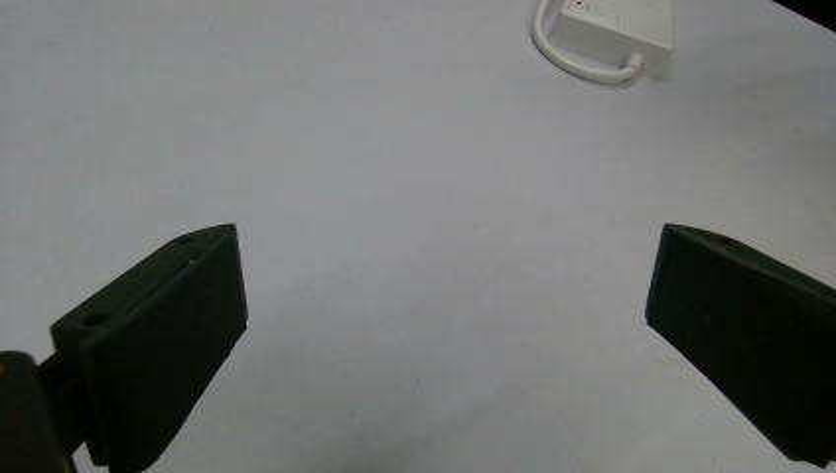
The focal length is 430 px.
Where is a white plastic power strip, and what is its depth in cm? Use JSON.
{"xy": [616, 32], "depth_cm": 30.3}
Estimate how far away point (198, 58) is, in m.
0.242
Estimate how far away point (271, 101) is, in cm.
22.8
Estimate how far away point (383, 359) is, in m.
0.151
